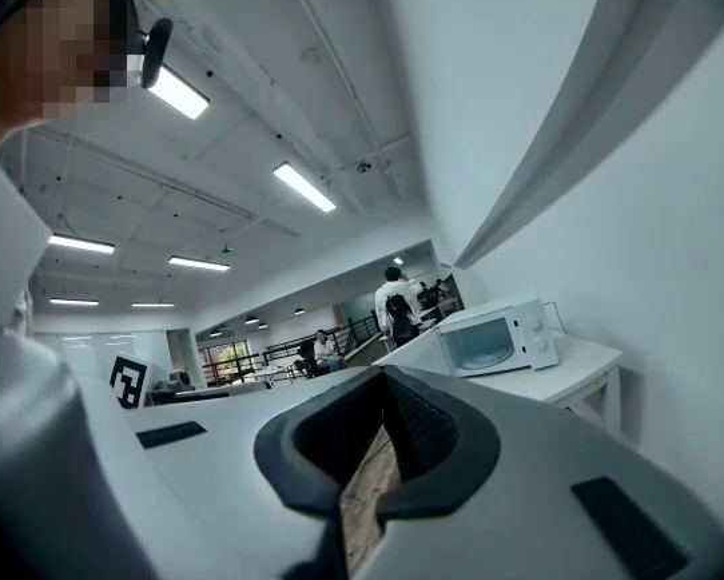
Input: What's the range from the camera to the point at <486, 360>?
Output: It's about 2.5ft away.
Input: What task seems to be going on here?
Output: Someone seems to be using or holding a gripper near a white table, but the exact task isn't clear.
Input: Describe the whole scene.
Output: This is a wide, tilted view of a bright indoor space with white walls and long ceiling lights. A grey and black gripper fills the foreground, with a white microwave on a table to the right. Further back, one person stands wearing a black backpack and another is seated near some railings.
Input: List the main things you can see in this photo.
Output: There is a black and grey gripper, a white microwave on a white table, a board with a black and white marker pattern, ceiling lights, railings and a few people.
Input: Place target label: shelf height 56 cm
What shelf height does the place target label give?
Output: The label gives a shelf height of 56 cm.
